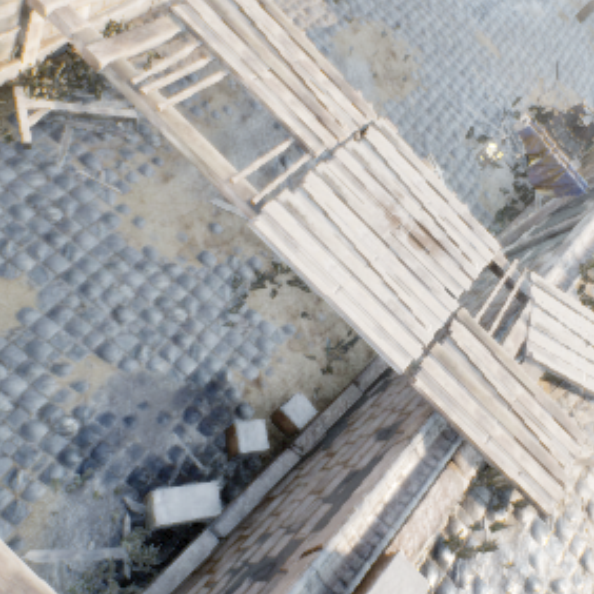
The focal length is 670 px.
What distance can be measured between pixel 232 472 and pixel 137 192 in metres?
4.18

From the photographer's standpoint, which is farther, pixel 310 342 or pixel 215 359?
pixel 310 342

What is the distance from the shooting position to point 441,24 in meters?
15.7

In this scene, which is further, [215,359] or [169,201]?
[169,201]

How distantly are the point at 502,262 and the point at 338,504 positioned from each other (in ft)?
11.1

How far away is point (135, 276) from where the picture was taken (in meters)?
9.70

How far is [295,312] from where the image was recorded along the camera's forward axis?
34.4 ft

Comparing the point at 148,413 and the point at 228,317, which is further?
the point at 228,317

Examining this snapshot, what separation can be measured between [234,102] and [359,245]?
5.96 m

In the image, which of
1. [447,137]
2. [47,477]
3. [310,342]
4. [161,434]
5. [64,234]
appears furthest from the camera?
[447,137]

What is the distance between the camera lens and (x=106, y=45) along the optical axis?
6.62 meters

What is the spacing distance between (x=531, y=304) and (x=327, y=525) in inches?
140

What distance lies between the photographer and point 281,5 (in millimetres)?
13417

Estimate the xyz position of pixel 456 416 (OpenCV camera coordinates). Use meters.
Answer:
(1.56, 1.16, 6.35)

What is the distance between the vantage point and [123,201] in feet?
33.2

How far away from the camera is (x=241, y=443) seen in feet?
28.9

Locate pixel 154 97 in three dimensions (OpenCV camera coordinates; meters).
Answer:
(-1.23, -1.82, 6.66)

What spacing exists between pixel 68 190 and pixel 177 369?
281 centimetres

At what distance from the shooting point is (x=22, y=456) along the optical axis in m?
8.21

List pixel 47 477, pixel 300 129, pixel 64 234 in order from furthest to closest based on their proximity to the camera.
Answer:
pixel 64 234 > pixel 47 477 > pixel 300 129

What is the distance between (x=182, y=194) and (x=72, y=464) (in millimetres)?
4156

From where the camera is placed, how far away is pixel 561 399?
7.48 metres

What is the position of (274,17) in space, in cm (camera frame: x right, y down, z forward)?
(-18, -307, 771)
